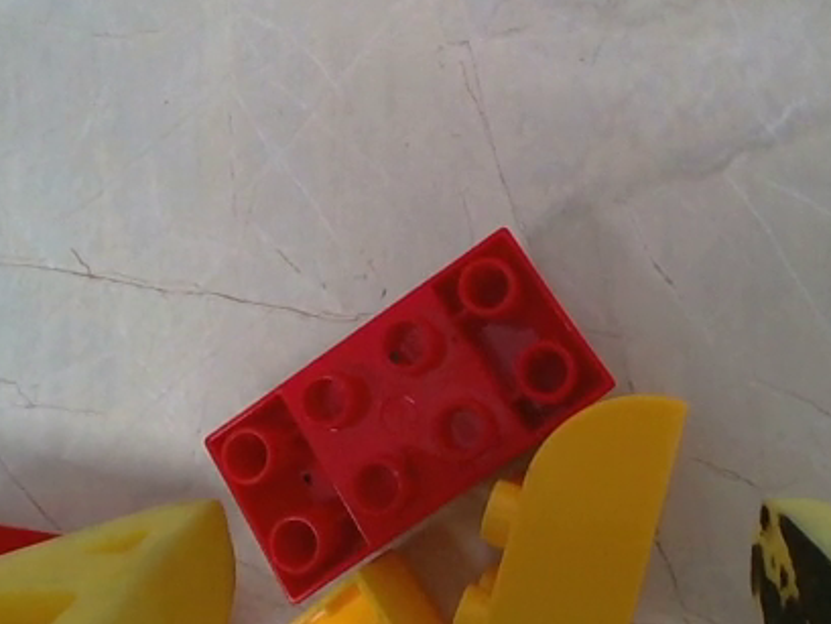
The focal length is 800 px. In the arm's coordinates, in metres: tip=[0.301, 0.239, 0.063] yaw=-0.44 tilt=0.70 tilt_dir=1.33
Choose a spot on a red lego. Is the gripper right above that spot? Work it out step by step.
Red lego: at (472, 368)
Where the gripper would land: (514, 521)
Error right in the picture ~ -0.008 m
Error up in the picture ~ 0.022 m
Picture right, in the arm's axes = (cos(yaw), sin(yaw)) = (cos(-0.44), sin(-0.44)) = (0.905, -0.426)
Picture up, in the arm's axes = (-sin(yaw), cos(yaw)) = (0.426, 0.905)
Move = error right * picture right + error up * picture up = -0.008 * (0.905, -0.426) + 0.022 * (0.426, 0.905) = (0.002, 0.023) m
Target = tip + move = (0.301, 0.239) + (0.002, 0.023) = (0.303, 0.262) m
Distance to move = sqrt(0.002**2 + 0.023**2) = 0.023 m
Lined up (within 0.02 m)? 0.023 >= 0.02, so no
